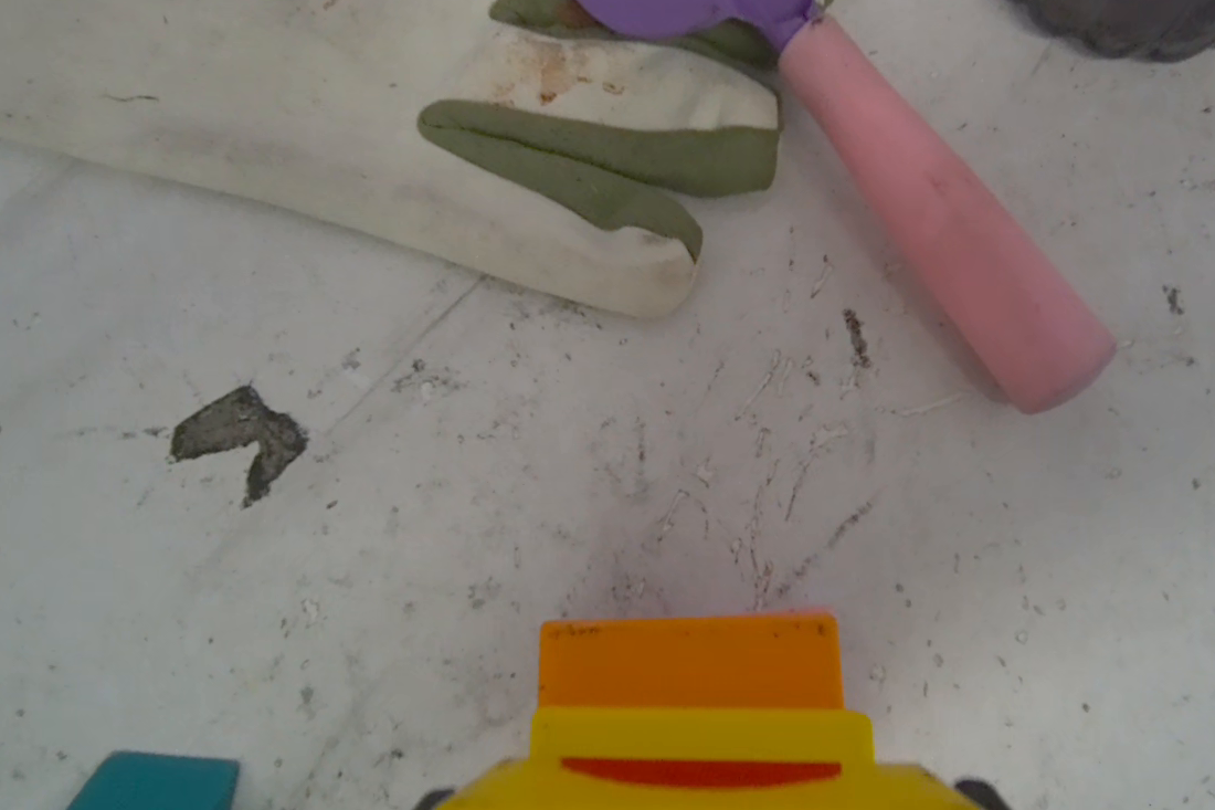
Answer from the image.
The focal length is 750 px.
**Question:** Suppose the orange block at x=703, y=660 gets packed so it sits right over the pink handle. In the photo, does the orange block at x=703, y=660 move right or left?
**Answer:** Right.

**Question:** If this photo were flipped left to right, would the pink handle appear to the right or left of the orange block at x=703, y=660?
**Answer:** Left.

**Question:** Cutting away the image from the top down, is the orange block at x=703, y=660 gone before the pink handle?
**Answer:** No.

